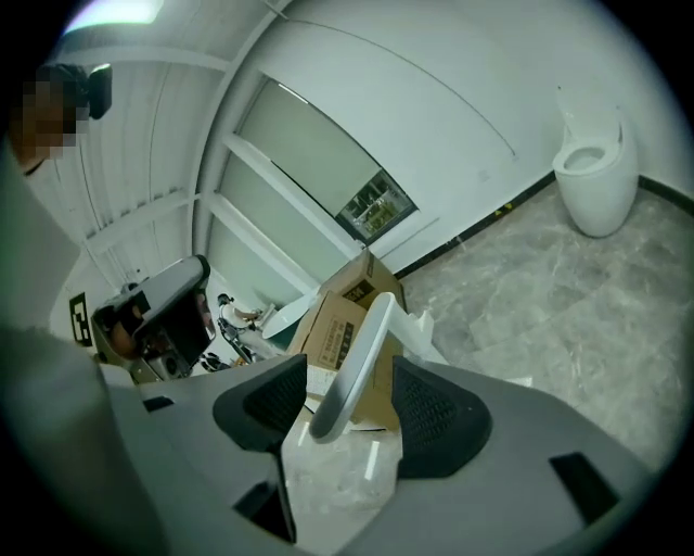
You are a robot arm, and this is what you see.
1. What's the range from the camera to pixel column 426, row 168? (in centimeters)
105.3
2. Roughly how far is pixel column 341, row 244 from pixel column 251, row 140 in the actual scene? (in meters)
1.564
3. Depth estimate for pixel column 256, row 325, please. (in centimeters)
231.4
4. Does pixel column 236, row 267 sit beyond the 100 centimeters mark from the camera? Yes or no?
yes
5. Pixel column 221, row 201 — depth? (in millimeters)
1789
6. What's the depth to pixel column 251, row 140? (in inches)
52.7
